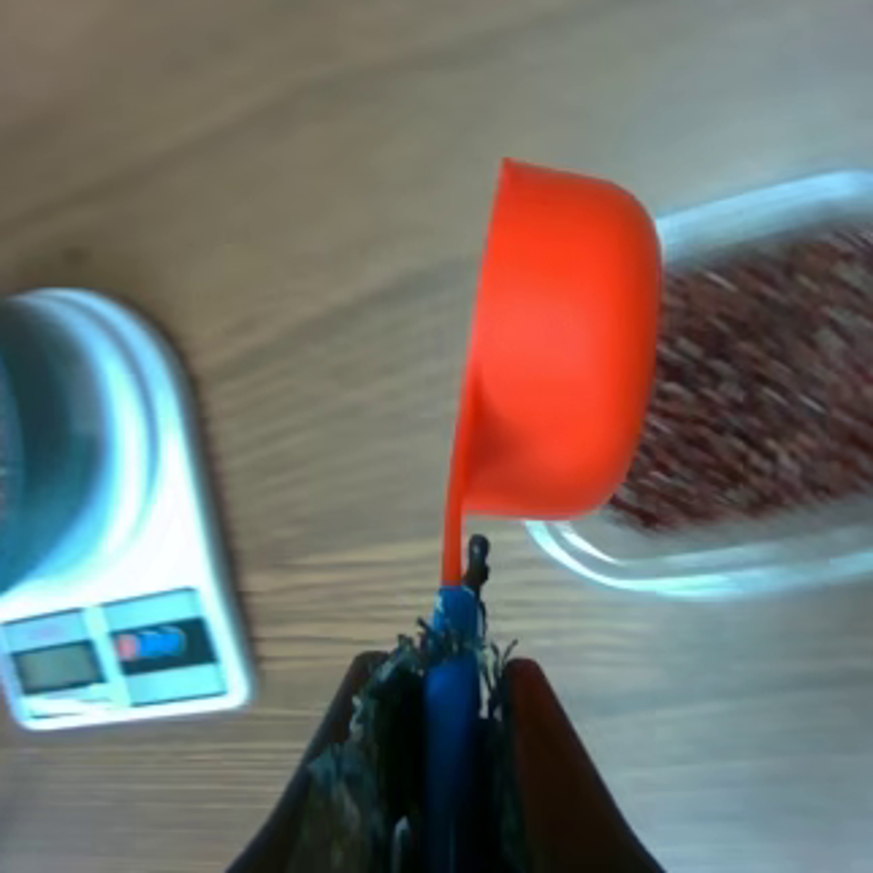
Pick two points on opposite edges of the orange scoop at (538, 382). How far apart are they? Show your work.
Actual size ≈ 3.0 cm
Edges: (467, 371), (647, 399)
Size in pixels = √((647 - 467)² + (399 - 371)²) = 182 px
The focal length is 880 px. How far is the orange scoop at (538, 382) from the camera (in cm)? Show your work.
Distance from the camera = focal length · actual size / size in pixels = 880 · 3.0 / 182 = 14.5 cm
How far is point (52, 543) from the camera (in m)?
0.390
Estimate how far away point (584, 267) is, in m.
0.142
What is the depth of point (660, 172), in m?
0.347
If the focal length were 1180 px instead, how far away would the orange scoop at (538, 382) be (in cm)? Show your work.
Distance from the camera = focal length · actual size / size in pixels = 1180 · 3.0 / 182 = 19.5 cm
